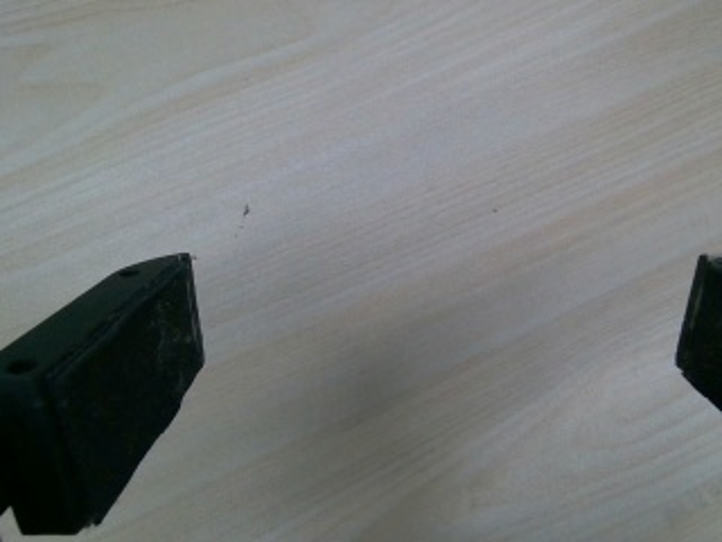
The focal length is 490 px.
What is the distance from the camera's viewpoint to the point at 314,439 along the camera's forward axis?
0.145 m

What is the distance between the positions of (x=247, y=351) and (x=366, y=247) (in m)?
0.048

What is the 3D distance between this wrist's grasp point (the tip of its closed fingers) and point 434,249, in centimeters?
4.7

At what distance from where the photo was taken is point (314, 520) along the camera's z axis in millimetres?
140

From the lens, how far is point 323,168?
6.41 inches

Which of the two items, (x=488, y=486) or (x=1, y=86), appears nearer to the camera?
(x=488, y=486)

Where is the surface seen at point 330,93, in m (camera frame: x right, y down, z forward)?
(-0.010, -0.061, 0.169)

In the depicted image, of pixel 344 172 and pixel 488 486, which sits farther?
pixel 344 172

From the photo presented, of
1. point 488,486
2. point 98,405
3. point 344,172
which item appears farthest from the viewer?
point 344,172

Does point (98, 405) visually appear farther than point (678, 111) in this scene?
No

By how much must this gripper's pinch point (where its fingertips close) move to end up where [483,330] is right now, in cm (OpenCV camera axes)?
(1.8, 1.2, 4.0)

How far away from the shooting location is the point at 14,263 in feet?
0.517

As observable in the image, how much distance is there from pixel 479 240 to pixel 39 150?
0.475 ft

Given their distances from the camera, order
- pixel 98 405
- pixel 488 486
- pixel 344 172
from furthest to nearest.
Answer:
pixel 344 172 > pixel 488 486 > pixel 98 405

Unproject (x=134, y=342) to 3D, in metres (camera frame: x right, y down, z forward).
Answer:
(-0.033, 0.010, 0.075)

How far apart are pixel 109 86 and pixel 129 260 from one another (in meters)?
0.061

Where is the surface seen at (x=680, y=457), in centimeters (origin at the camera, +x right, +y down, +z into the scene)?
(9.9, 5.8, 14.2)

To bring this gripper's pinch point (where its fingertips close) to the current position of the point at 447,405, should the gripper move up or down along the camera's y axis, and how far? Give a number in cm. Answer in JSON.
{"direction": "down", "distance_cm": 3.4}

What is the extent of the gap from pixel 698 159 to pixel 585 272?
62 millimetres

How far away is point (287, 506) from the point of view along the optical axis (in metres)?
0.141

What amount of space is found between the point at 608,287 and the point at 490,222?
0.044 m

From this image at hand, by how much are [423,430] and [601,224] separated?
0.294 ft

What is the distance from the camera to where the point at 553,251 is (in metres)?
0.156

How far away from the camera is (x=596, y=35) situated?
17.3 cm

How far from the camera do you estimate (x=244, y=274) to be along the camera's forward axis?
156 mm

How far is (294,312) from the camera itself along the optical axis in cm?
15.3

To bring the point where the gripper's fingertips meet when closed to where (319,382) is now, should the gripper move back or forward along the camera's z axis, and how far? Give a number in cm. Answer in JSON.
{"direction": "forward", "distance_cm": 3.7}
